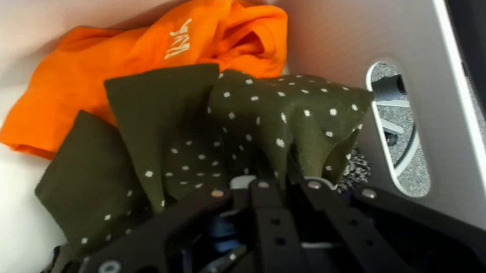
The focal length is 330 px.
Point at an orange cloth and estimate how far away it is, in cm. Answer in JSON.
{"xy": [147, 57], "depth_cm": 23.5}
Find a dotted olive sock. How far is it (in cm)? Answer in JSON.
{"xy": [191, 134], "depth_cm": 17.9}
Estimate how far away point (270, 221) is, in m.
0.10
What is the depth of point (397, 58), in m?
0.22
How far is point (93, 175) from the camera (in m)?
0.22
